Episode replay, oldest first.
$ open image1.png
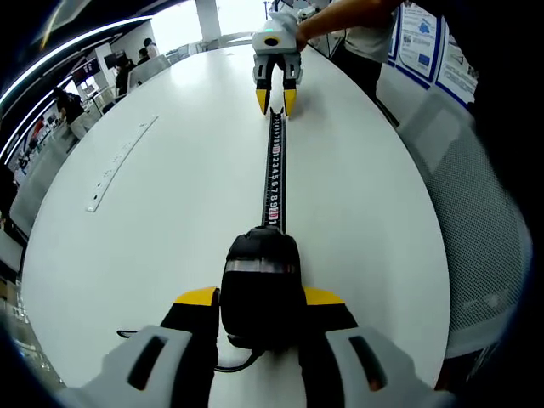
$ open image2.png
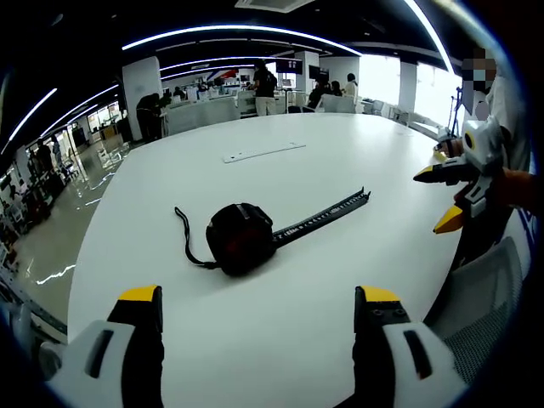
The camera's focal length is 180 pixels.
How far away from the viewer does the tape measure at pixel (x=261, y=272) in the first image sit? 8.2 centimeters
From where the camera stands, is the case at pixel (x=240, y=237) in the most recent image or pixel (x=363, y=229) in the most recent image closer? The case at pixel (x=240, y=237) in the most recent image
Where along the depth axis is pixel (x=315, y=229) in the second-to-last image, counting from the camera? 18.5 centimeters
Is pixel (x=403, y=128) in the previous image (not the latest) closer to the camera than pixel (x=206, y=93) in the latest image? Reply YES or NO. YES
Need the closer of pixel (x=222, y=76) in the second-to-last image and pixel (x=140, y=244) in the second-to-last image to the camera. Pixel (x=140, y=244) in the second-to-last image
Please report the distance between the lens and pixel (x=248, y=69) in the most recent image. 526.4 centimeters
